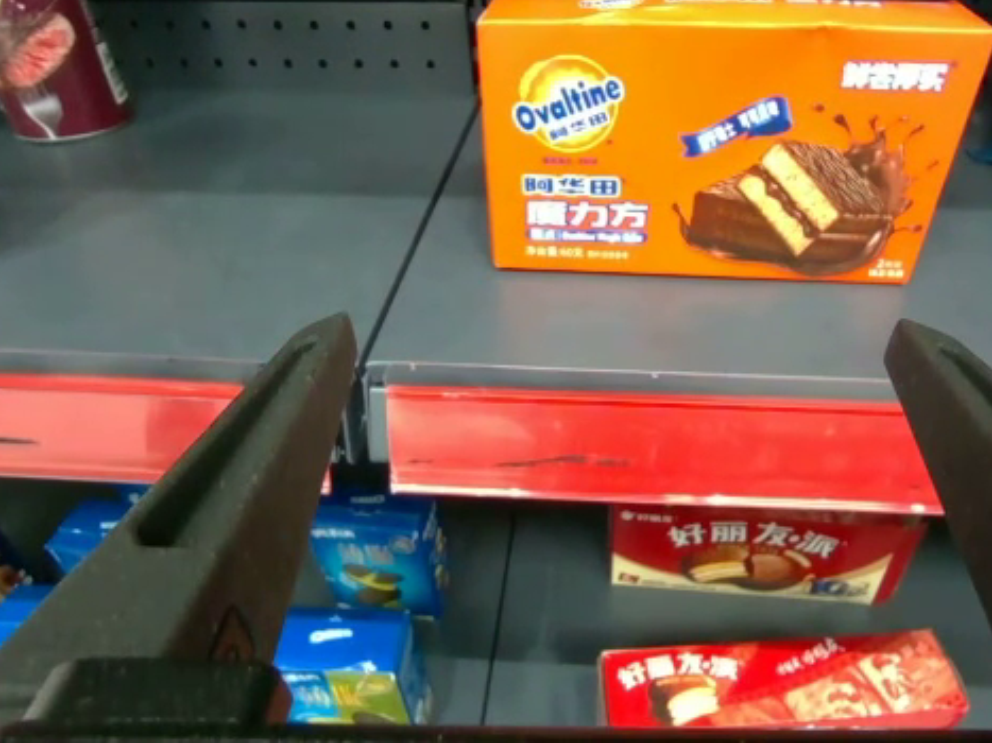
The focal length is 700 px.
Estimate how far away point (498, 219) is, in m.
0.292
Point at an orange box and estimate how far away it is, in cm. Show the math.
Pixel: (736, 136)
Edge pixels: (484, 129), (957, 144)
Apparent size = √((957 - 484)² + (144 - 129)²) = 473 px
Actual size ≈ 18.1 cm
Distance from the camera = focal length · actual size / apparent size = 700 · 18.1 / 473 = 26.8 cm
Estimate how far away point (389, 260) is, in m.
0.312
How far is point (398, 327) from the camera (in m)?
0.271
